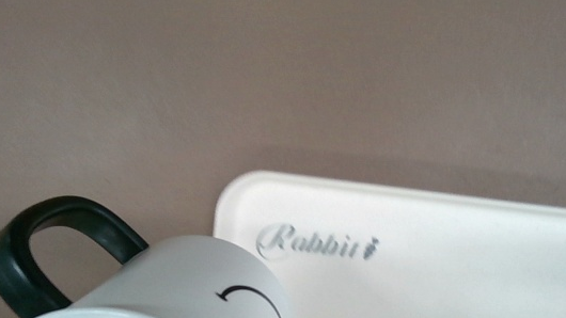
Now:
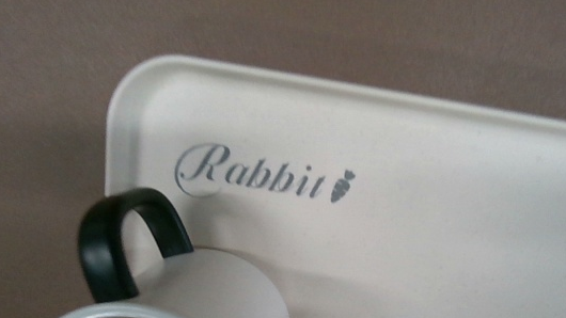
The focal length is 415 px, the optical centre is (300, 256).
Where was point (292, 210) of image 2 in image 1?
[337, 266]
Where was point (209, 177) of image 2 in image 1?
[281, 246]
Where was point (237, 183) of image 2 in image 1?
[299, 249]
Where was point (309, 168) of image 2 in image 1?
[348, 237]
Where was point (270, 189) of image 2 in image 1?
[322, 252]
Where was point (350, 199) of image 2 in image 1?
[377, 256]
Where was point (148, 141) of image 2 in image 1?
[240, 224]
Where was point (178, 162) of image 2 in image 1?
[259, 237]
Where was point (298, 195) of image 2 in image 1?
[341, 256]
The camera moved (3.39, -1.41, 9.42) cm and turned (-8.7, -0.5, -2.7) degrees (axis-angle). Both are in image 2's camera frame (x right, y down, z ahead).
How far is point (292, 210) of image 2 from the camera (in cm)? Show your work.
Same point in image 1: (337, 266)
Lens distortion: small
With the camera's turn undone = (337, 266) rotated by (8.7, 0.5, 2.7) degrees = (342, 205)
Disparity in x = 342 - 292 = 50 px
Pixels from centre = 342 - 300 = 42 px
Depth = (focal length * move right - pixels from centre * move ahead) / disparity = (415 * 3.39 - 42 * 9.42) / 50 = (1406.85 - 395.64) / 50 = 1011.21 / 50 = 20.2 cm
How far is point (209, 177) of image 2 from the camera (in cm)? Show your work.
Same point in image 1: (281, 246)
Lens distortion: small
With the camera's turn undone = (281, 246) rotated by (8.7, 0.5, 2.7) degrees = (286, 181)
Disparity in x = 286 - 209 = 77 px
Pixels from centre = 286 - 300 = -14 px
Depth = (focal length * move right - pixels from centre * move ahead) / disparity = (415 * 3.39 - (-14) * 9.42) / 77 = (1406.85 - (-131.88)) / 77 = 1538.73 / 77 = 20.0 cm
